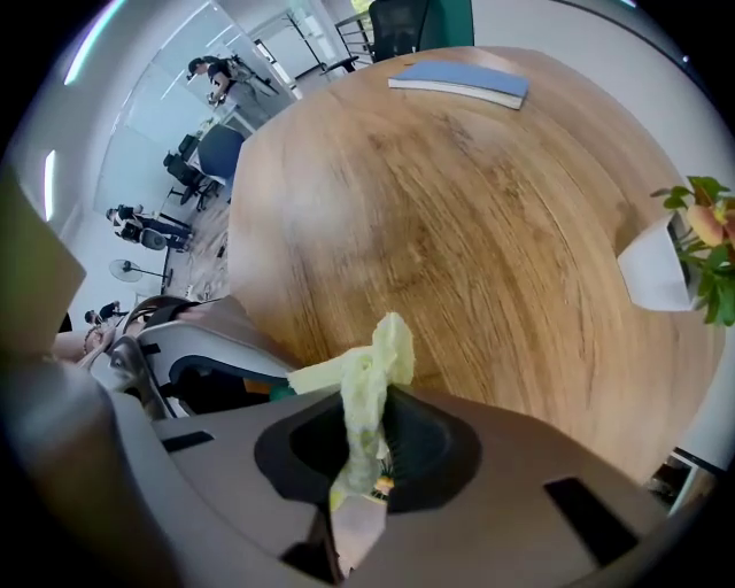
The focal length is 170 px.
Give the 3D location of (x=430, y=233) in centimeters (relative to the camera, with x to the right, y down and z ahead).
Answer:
(5.0, -5.3, 13.6)

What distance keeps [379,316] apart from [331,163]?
0.652 feet

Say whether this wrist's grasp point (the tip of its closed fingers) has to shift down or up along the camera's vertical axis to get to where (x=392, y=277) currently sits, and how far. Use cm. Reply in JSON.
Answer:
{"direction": "up", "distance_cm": 6.9}

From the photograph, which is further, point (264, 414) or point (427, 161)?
point (427, 161)

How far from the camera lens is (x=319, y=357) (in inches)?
6.02

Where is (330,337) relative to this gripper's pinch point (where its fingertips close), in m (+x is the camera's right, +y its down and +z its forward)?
(-0.030, -0.016, 0.045)

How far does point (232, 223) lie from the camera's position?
242 millimetres

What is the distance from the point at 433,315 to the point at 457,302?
2.1cm

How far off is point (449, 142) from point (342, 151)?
130mm

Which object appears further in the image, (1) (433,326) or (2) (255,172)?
(2) (255,172)

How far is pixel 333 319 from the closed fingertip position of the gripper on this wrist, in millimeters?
63

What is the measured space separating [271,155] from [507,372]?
0.449 metres

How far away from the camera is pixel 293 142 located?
22.7 cm

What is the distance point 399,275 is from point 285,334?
130 millimetres

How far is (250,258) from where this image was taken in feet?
0.680

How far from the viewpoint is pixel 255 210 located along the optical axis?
0.222 m

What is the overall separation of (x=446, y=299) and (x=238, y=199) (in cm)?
37.8

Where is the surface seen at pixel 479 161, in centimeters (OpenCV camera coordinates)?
(10.8, -13.4, 13.0)

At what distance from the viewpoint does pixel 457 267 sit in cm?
12.6

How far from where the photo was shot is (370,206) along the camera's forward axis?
0.158 metres

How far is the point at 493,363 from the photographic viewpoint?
4.29 inches

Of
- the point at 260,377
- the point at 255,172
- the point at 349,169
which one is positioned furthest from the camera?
the point at 255,172

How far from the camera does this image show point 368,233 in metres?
0.155

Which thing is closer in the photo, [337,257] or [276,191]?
[337,257]

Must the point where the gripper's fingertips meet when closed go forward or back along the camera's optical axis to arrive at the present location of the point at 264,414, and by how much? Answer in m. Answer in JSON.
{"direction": "back", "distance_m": 0.051}

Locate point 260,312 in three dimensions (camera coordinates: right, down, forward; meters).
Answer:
(-0.133, 0.020, 0.188)

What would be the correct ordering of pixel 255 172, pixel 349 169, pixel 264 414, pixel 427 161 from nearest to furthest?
pixel 264 414 < pixel 427 161 < pixel 349 169 < pixel 255 172
